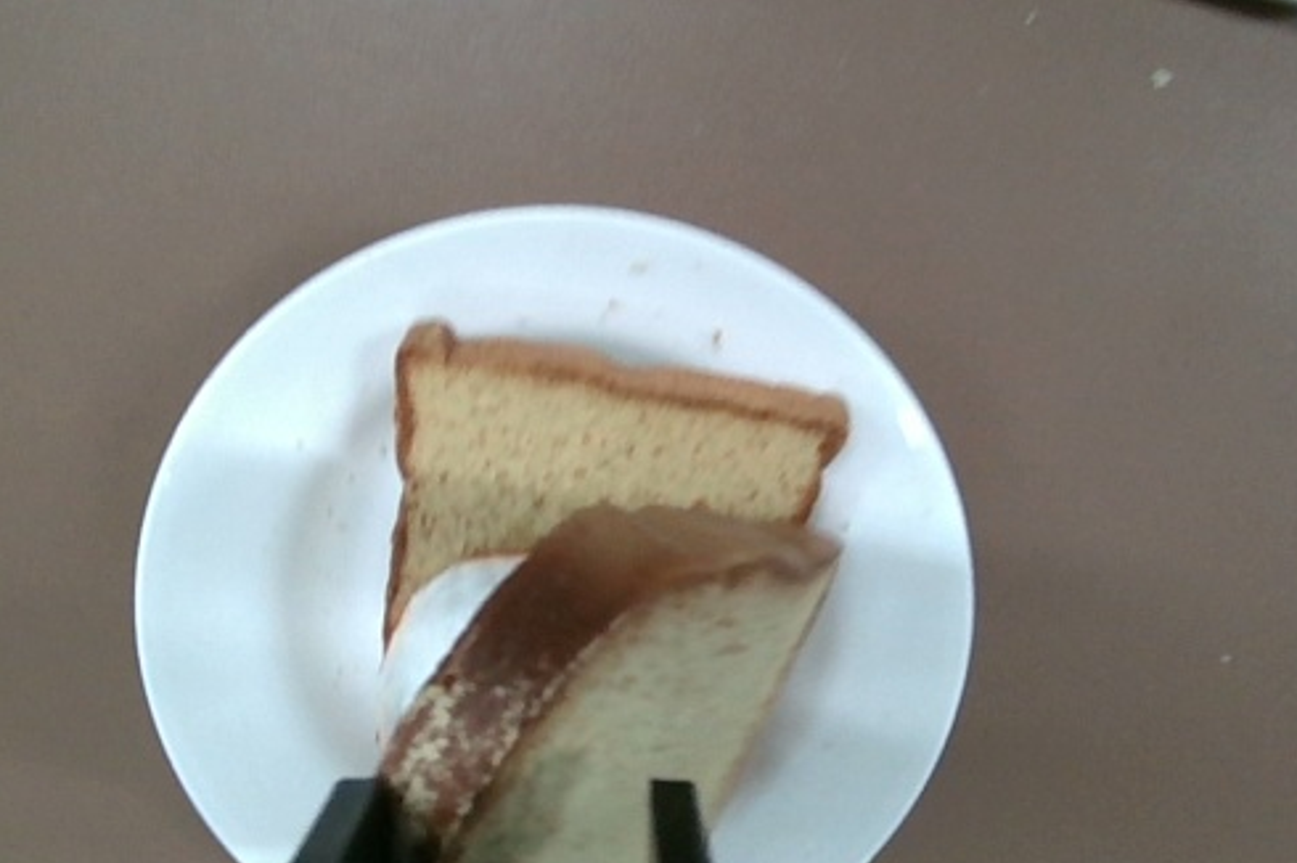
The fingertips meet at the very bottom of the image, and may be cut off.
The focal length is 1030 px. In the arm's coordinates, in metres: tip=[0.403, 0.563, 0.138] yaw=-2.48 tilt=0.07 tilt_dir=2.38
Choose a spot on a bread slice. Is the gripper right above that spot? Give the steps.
Bread slice: pixel (522, 435)
Spot straight below the gripper: (524, 840)
Error right in the image ≈ -0.004 m
Error up in the image ≈ 0.049 m
Image right, in the arm's axes = (cos(yaw), sin(yaw)) = (cos(-2.48), sin(-2.48)) = (-0.789, -0.614)
Image up, in the arm's axes = (-sin(yaw), cos(yaw)) = (0.614, -0.789)
Move = error right · image right + error up · image up = -0.004 · (-0.789, -0.614) + 0.049 · (0.614, -0.789) = (0.033, -0.036) m
Target = tip + move = (0.403, 0.563) + (0.033, -0.036) = (0.436, 0.527) m
Distance to move = √(0.033² + (-0.036)²) = 0.049 m
Lined up (within 0.02 m)? 0.049 ≥ 0.02, so no
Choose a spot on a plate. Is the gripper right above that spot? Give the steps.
Plate: pixel (263, 544)
Spot straight below the gripper: (524, 840)
Error right in the image ≈ -0.076 m
Error up in the image ≈ 0.018 m
Image right, in the arm's axes = (cos(yaw), sin(yaw)) = (cos(-2.48), sin(-2.48)) = (-0.789, -0.614)
Image up, in the arm's axes = (-sin(yaw), cos(yaw)) = (0.614, -0.789)
Move = error right · image right + error up · image up = -0.076 · (-0.789, -0.614) + 0.018 · (0.614, -0.789) = (0.071, 0.032) m
Target = tip + move = (0.403, 0.563) + (0.071, 0.032) = (0.474, 0.595) m
Distance to move = √(0.071² + 0.032²) = 0.078 m
Lined up (within 0.02 m)? 0.078 ≥ 0.02, so no
